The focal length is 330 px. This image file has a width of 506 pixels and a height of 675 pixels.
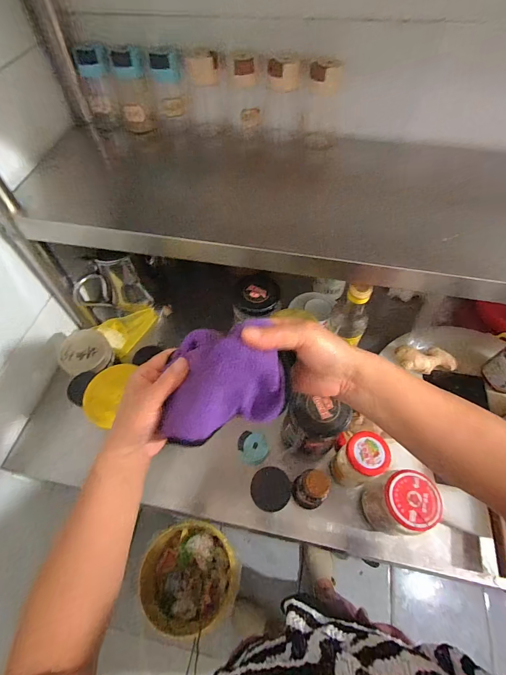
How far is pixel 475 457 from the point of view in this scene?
0.896 feet

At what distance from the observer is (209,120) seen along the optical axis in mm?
551

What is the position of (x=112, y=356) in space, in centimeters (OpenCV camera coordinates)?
(-25.2, 3.3, 58.9)

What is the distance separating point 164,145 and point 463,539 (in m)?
0.840

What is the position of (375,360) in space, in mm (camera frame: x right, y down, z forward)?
(107, 20, 288)

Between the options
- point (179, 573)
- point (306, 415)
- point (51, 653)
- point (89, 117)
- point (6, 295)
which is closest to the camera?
point (51, 653)

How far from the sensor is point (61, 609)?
284mm

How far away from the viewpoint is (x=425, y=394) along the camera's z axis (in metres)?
0.286

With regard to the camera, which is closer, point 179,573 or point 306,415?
point 306,415

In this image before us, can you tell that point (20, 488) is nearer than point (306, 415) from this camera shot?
No

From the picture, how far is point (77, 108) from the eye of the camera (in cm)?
56.9

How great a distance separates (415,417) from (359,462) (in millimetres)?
192

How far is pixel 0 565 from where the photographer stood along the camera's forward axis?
56.2cm

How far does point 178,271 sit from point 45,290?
251 mm

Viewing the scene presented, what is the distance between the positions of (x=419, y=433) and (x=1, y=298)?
0.609 meters

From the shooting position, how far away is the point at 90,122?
59.3 cm

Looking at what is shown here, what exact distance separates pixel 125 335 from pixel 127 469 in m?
0.402

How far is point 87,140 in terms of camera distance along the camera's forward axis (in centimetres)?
59.8

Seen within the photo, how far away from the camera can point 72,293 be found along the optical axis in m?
0.617

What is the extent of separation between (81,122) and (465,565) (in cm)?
99.1

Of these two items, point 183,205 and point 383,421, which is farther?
point 183,205

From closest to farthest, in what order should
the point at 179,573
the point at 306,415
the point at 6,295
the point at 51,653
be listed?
the point at 51,653, the point at 306,415, the point at 6,295, the point at 179,573

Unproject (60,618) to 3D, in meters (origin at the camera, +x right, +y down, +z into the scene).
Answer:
(-0.164, 0.239, 0.281)
